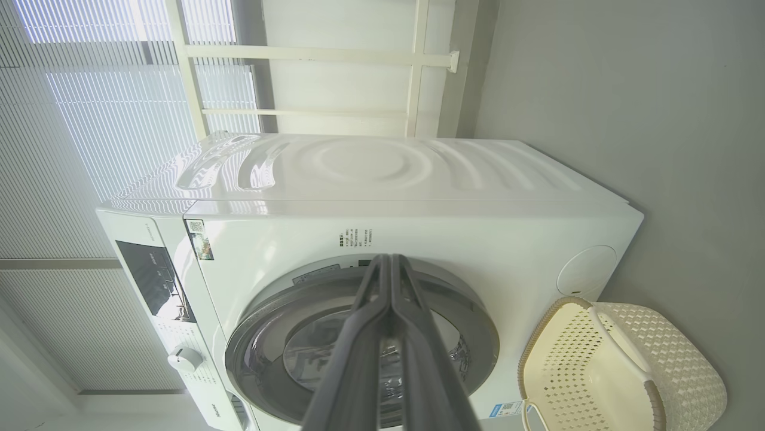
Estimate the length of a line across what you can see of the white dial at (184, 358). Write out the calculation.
Actual span: about 5.5 cm
Edge pixels: (174, 349), (196, 369)
Span in pixels = sqrt((196 - 174)^2 + (369 - 349)^2) = 30 px
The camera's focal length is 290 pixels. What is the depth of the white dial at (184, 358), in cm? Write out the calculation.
Distance from the camera = focal length * actual span / span in pixels = 290 * 5.5 / 30 = 53.2 cm
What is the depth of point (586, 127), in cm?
60.0
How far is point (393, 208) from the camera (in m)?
0.43
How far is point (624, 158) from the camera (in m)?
0.51
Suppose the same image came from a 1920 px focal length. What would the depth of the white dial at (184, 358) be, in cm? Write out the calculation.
Distance from the camera = focal length * actual span / span in pixels = 1920 * 5.5 / 30 = 352.0 cm
